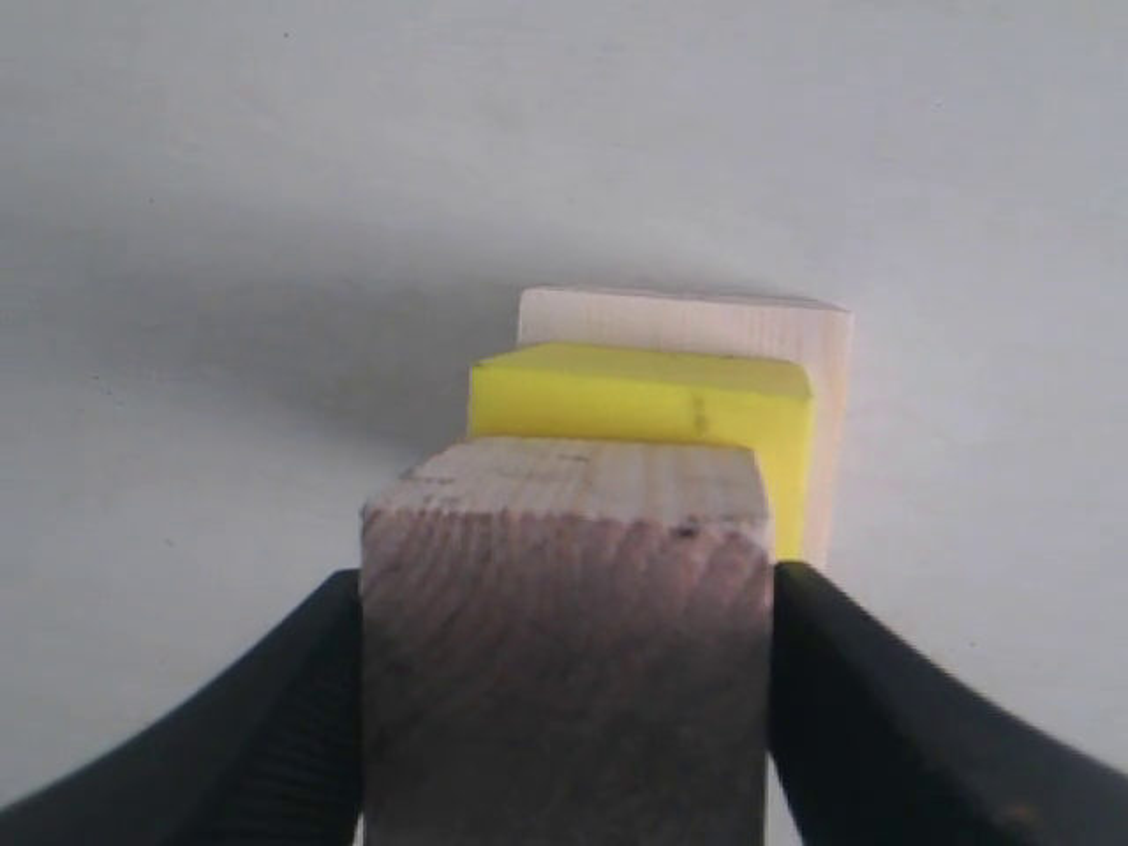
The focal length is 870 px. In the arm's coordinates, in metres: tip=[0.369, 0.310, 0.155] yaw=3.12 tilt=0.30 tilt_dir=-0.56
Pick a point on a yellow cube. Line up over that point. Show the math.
Yellow cube: at (582, 392)
Going straight down, the gripper lands at: (571, 633)
Error right in the image ~ -0.008 m
Error up in the image ~ 0.026 m
Image right, in the arm's axes = (cos(yaw), sin(yaw)) = (cos(3.12), sin(3.12)) = (-1.000, 0.022)
Image up, in the arm's axes = (-sin(yaw), cos(yaw)) = (-0.022, -1.000)
Move = error right * image right + error up * image up = -0.008 * (-1.000, 0.022) + 0.026 * (-0.022, -1.000) = (0.007, -0.026) m
Target = tip + move = (0.369, 0.310) + (0.007, -0.026) = (0.376, 0.284) m
Distance to move = sqrt(0.007**2 + (-0.026)**2) = 0.027 m
Lined up already (within 0.02 m)? 0.027 >= 0.02, so no
